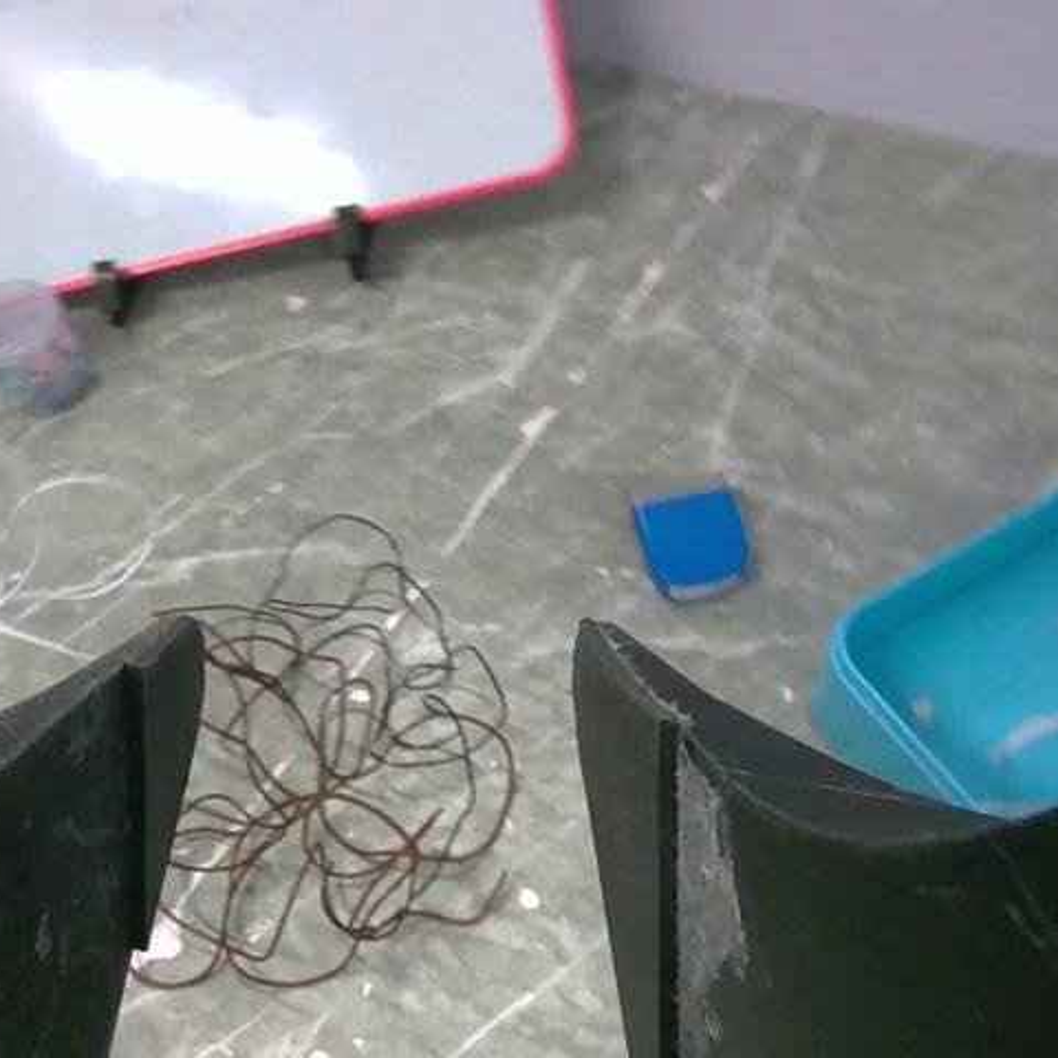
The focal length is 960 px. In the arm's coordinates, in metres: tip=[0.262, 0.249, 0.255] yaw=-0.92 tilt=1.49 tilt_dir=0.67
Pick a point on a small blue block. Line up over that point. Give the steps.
Small blue block: at (688, 519)
Where the gripper would land: (538, 964)
Offset right in the image ≈ 0.078 m
Offset up in the image ≈ 0.170 m
Image right, in the arm's axes = (cos(yaw), sin(yaw)) = (cos(-0.92), sin(-0.92)) = (0.606, -0.796)
Image up, in the arm's axes = (-sin(yaw), cos(yaw)) = (0.796, 0.606)
Move = offset right · image right + offset up · image up = 0.078 · (0.606, -0.796) + 0.170 · (0.796, 0.606) = (0.183, 0.041) m
Target = tip + move = (0.262, 0.249) + (0.183, 0.041) = (0.445, 0.290) m
Length of the move = √(0.183² + 0.041²) = 0.188 m
Lined up already (within 0.02 m)? 0.188 ≥ 0.02, so no
